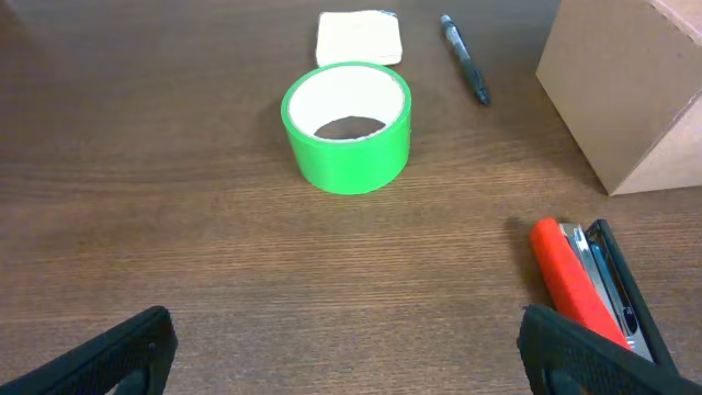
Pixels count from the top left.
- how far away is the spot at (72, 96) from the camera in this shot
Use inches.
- The depth of the spot at (72, 96) is 14.5 in.
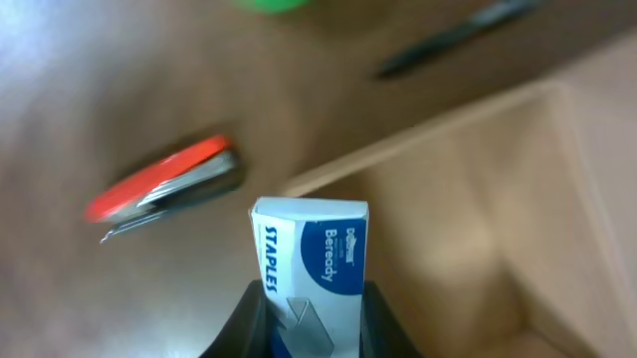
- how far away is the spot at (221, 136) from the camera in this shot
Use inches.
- The depth of the spot at (221, 136) is 9.5 in.
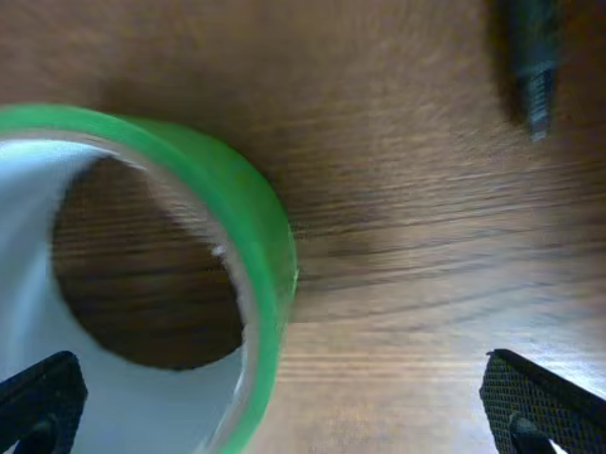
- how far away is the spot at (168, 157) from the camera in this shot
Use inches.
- The depth of the spot at (168, 157) is 2.9 in.
